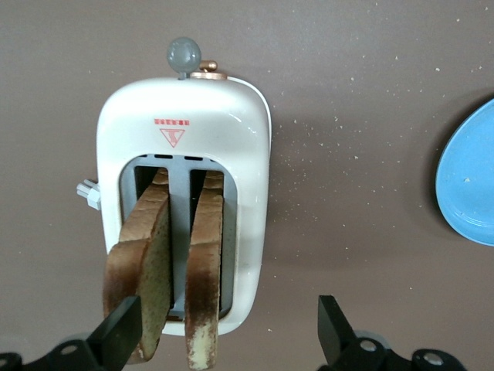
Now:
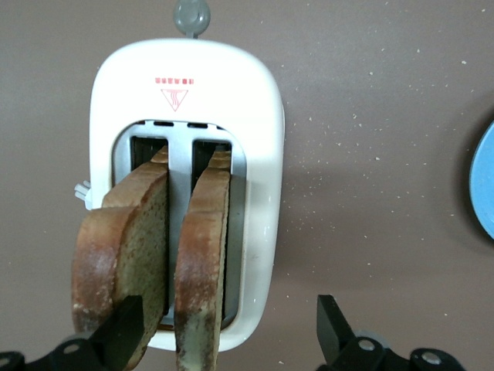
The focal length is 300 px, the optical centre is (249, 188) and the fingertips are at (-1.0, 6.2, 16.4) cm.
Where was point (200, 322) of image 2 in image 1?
[204, 333]
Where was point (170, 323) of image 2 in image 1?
[176, 315]
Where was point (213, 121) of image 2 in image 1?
[207, 156]
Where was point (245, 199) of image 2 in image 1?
[237, 219]
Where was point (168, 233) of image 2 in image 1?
[171, 243]
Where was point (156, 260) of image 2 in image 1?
[163, 270]
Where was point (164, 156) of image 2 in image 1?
[164, 177]
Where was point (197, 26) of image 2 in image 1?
[190, 66]
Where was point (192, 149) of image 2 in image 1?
[189, 177]
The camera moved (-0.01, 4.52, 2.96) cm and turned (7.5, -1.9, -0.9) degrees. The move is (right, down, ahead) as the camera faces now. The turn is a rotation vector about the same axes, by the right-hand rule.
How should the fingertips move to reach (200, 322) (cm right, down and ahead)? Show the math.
Same point in image 1: (204, 333)
Lens distortion: small
Without the rotation = (204, 333) rotated by (-7.5, 1.9, 0.9) degrees = (208, 383)
Shift in y = 383 - 322 = 61 px
Pixels from centre = 383 - 188 = 195 px
Depth = (focal length * move down - pixels from centre * move ahead) / shift = (300 * 4.52 - 195 * 2.96) / 61 = (1356 - 577.2) / 61 = 778.8 / 61 = 12.8 cm
Right of the camera = (x - centre x) * depth / focal length = (200 - 249) * 12.8 / 300 = -2.1 cm
Down from the camera = (y - centre y) * depth / focal length = (322 - 188) * 12.8 / 300 = 5.7 cm
From the fingertips = (right, down, depth) - fingertips = (-2.1, 5.7, 12.8) - (-1.0, 6.2, 16.4) = (-1.1, -0.5, -3.6) cm
Between the fingers? maybe
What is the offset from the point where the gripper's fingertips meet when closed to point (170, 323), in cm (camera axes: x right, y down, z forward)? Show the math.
Same point in image 1: (176, 315)
Lens distortion: small
Without the rotation = (176, 315) rotated by (-7.5, 1.9, 0.9) degrees = (180, 362)
Shift in y = 362 - 323 = 39 px
Pixels from centre = 362 - 188 = 174 px
Depth = (focal length * move down - pixels from centre * move ahead) / shift = (300 * 4.52 - 174 * 2.96) / 39 = (1356 - 515.04) / 39 = 840.96 / 39 = 21.6 cm
Right of the camera = (x - centre x) * depth / focal length = (170 - 249) * 21.6 / 300 = -5.7 cm
Down from the camera = (y - centre y) * depth / focal length = (323 - 188) * 21.6 / 300 = 9.7 cm
From the fingertips = (right, down, depth) - fingertips = (-5.7, 9.7, 21.6) - (-1.0, 6.2, 16.4) = (-4.7, 3.5, 5.2) cm
Between the fingers? no
